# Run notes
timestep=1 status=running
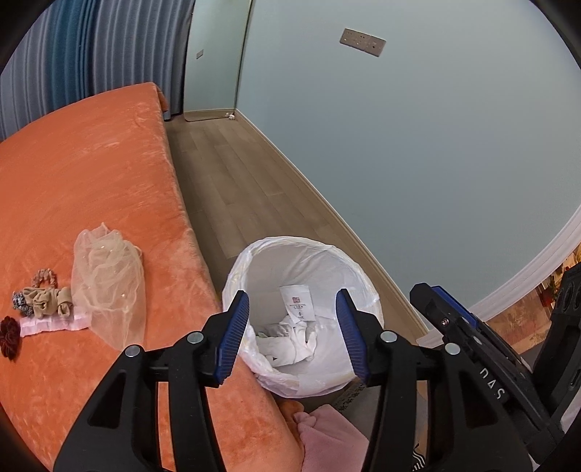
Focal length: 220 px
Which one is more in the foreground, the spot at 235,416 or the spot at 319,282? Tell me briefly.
Pretty sure it's the spot at 235,416.
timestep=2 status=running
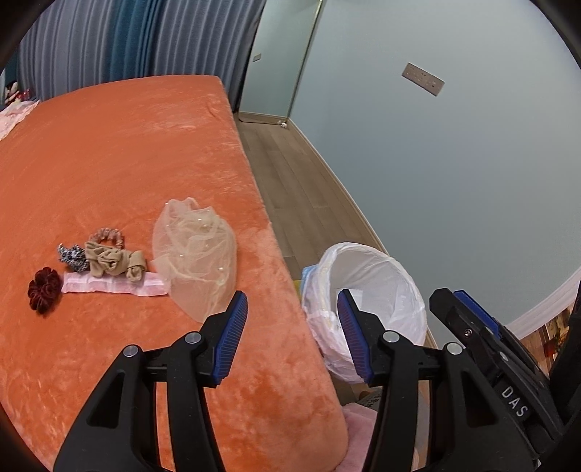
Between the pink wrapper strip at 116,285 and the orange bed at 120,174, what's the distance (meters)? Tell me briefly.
Somewhere around 0.293 m.
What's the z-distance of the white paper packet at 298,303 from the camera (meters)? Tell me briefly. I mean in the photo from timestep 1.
0.494 m, roughly.
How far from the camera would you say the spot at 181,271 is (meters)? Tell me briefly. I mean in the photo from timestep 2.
It's roughly 0.280 m from the lens.
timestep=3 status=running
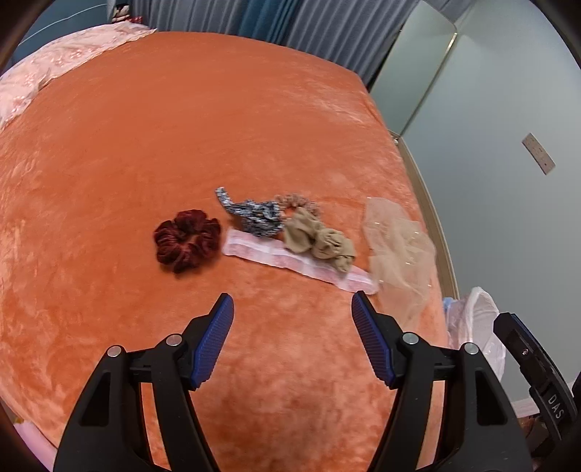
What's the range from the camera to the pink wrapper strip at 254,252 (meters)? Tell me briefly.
Approximately 0.276 m.
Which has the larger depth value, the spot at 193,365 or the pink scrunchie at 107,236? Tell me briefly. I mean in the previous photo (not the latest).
That would be the pink scrunchie at 107,236.
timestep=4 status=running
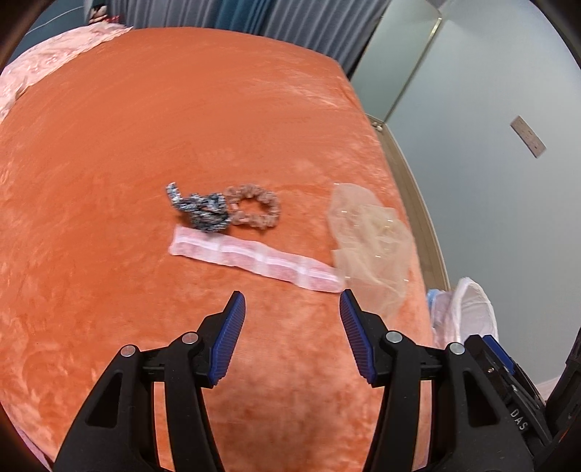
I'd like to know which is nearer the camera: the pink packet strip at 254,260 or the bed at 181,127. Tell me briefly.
The pink packet strip is nearer the lens.
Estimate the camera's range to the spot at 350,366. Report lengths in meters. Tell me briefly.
I'd say 0.229 m.
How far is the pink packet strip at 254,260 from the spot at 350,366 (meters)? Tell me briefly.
~0.174 m
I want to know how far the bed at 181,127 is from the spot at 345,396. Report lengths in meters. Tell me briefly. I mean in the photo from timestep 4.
Somewhere around 0.482 m.
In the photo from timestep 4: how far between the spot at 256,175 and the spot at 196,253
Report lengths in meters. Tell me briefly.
Straight line: 0.154 m.
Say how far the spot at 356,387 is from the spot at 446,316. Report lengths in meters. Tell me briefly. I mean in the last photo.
Approximately 0.214 m.
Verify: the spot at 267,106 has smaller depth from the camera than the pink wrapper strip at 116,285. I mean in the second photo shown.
No.
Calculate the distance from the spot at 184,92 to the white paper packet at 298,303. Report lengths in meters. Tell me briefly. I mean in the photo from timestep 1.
1.899 m or so.
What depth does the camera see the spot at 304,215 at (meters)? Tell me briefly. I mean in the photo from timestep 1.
Close to 1.215 m.
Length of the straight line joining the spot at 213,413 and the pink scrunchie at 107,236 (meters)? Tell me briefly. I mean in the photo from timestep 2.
approx 0.332 m
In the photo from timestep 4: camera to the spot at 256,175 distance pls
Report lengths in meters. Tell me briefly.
Close to 0.331 m.
